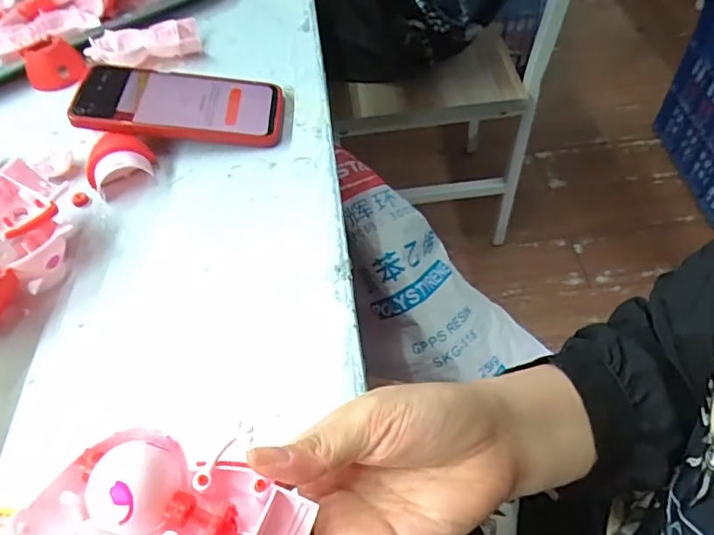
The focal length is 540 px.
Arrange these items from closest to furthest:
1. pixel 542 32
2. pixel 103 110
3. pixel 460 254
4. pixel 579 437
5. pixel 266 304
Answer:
pixel 579 437 → pixel 266 304 → pixel 103 110 → pixel 542 32 → pixel 460 254

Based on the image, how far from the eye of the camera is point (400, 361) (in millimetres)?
855

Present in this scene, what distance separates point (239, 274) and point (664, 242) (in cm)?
115.8

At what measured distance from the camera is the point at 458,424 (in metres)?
0.235

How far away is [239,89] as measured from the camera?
0.474 meters

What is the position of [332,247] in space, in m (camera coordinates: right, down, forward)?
(-0.018, -0.014, 0.391)

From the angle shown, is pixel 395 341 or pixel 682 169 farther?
pixel 682 169

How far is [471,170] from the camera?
1.532m

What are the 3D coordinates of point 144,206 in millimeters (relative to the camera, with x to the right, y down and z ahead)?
(-165, -47, 423)

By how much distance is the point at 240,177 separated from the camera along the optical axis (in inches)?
17.14

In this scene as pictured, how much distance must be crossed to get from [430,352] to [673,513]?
557mm

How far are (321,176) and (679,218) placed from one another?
1154 millimetres

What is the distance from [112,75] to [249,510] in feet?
1.272

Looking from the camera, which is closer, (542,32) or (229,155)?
(229,155)

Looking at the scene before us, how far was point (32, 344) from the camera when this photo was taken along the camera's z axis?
0.354m

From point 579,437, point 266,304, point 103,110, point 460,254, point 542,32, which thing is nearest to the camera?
point 579,437

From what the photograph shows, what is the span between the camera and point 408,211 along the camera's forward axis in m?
0.839

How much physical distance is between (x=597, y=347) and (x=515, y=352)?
60.6 cm

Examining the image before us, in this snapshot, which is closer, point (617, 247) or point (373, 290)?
point (373, 290)

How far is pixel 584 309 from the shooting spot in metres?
1.169

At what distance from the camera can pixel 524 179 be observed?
4.470ft

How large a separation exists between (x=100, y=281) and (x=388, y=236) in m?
0.514

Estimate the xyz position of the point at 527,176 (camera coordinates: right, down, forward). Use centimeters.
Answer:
(42.6, -22.9, 136.3)
